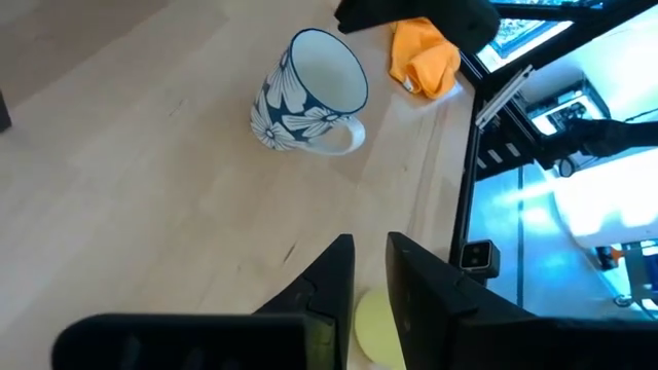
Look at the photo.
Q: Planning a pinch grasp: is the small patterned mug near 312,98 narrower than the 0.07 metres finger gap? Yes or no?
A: No.
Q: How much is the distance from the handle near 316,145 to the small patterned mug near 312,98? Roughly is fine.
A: About 0.08 metres.
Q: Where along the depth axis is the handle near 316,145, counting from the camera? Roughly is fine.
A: About 0.34 metres.
